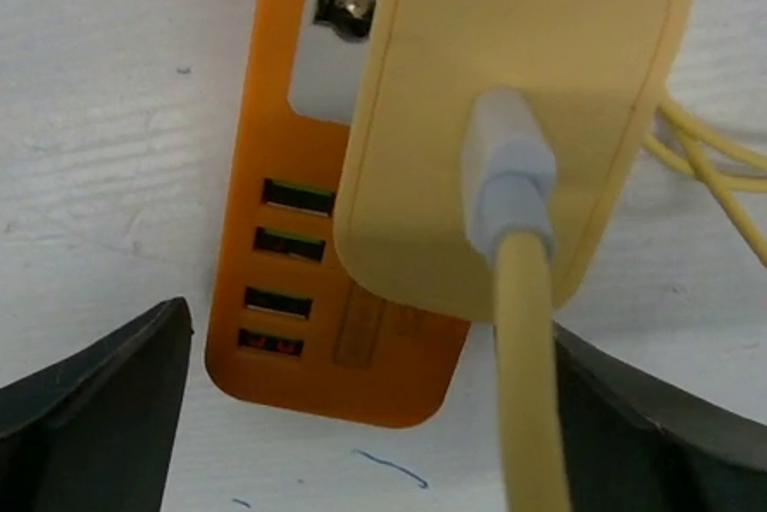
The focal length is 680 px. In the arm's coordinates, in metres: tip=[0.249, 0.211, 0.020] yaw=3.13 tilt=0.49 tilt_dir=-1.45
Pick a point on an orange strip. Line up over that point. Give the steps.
Orange strip: at (404, 392)
Spot straight below the gripper: (341, 318)
Gap right in the image ≈ 0.014 m
Gap up in the image ≈ -0.006 m
Image right, in the arm's axes = (cos(yaw), sin(yaw)) = (cos(3.13), sin(3.13)) = (-1.000, 0.012)
Image up, in the arm's axes = (-sin(yaw), cos(yaw)) = (-0.012, -1.000)
Move = gap right × image right + gap up × image up = 0.014 × (-1.000, 0.012) + (-0.006) × (-0.012, -1.000) = (-0.014, 0.006) m
Goal = tip + move = (0.249, 0.211) + (-0.014, 0.006) = (0.235, 0.217) m
Length of the move = √((-0.014)² + 0.006²) = 0.015 m
Lined up before moving (within 0.02 m)? 0.015 < 0.02, so yes
